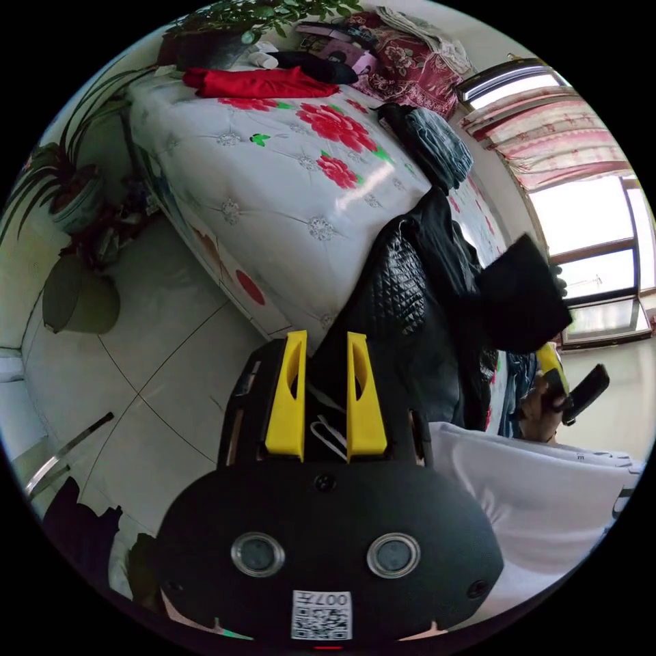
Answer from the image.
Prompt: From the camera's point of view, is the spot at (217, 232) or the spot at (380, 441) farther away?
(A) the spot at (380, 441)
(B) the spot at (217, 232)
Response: B

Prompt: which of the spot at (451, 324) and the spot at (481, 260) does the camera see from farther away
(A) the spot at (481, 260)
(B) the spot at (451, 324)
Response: A

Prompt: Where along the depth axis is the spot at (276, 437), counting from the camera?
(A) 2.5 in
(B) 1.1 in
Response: A

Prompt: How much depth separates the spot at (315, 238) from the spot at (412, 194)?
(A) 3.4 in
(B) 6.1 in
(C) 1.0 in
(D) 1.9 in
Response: B

